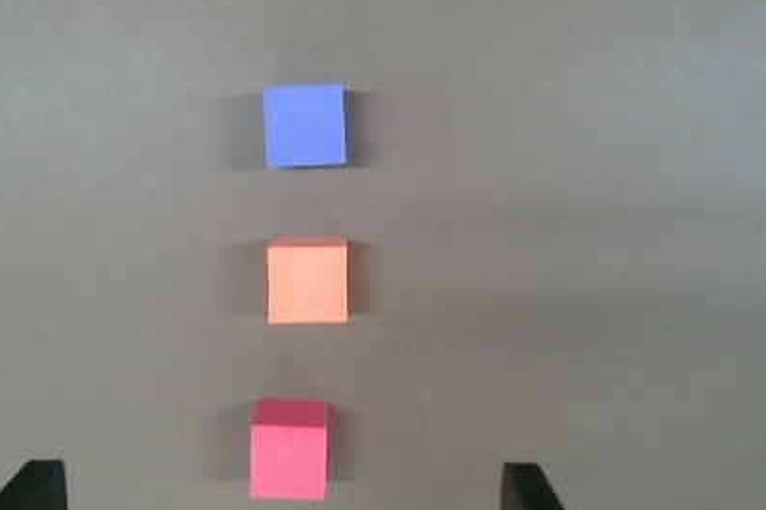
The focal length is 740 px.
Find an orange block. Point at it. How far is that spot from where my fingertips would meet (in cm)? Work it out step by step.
Where the fingertips would meet: at (283, 505), depth ≈ 16.4 cm
Orange block: at (309, 267), depth ≈ 57.3 cm
Ahead = object depth - fingertip depth = 57.3 - 16.4 = 40.9 cm
Right of the fingertips ≈ -0.5 cm
Down from the fingertips ≈ -3.1 cm
Distance = √(ahead² + right² + down²) = √(40.9² + (-0.5)² + (-3.1)²) = 41.0 cm
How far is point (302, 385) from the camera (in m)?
0.65
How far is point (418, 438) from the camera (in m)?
0.65
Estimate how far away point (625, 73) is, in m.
0.62
